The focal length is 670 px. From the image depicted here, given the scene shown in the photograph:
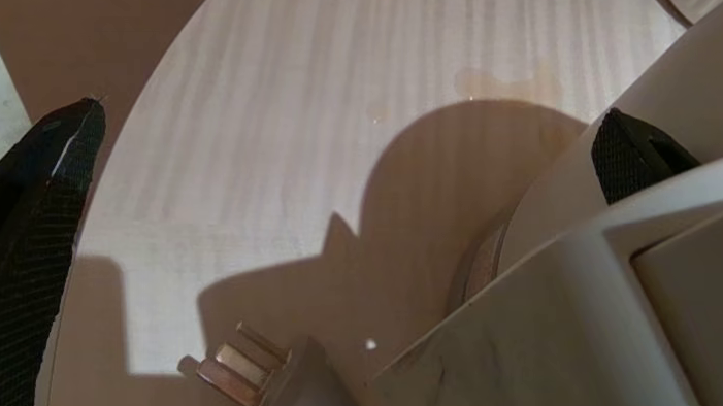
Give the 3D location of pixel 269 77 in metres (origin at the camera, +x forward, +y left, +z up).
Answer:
(0.286, 0.040, 0.054)

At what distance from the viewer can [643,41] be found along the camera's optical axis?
1.137 feet

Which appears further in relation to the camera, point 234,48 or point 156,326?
point 234,48

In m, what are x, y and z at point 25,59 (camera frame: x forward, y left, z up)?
(0.610, 0.321, 0.137)

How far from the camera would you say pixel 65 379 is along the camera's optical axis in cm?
22.3

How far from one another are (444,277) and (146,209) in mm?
116

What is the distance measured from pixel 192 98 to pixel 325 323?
0.352ft

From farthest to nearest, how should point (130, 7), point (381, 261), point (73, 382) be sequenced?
point (130, 7), point (381, 261), point (73, 382)

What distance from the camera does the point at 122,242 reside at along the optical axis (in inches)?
9.64

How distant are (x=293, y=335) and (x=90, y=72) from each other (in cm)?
49.3

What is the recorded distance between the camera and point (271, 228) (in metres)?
0.26

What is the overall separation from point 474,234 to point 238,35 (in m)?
0.13

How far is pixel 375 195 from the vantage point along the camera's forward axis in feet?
0.90

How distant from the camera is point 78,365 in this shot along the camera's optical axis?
0.23m

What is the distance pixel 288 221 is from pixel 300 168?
24mm

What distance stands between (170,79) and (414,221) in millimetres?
116

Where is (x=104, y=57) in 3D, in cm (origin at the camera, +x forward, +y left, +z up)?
(61.2, 24.3, 13.8)

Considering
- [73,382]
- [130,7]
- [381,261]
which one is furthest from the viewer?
[130,7]

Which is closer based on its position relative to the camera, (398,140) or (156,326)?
(156,326)

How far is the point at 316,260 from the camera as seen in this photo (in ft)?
0.85

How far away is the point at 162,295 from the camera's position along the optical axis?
241 millimetres

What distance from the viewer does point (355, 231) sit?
10.49 inches

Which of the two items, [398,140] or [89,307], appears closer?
[89,307]
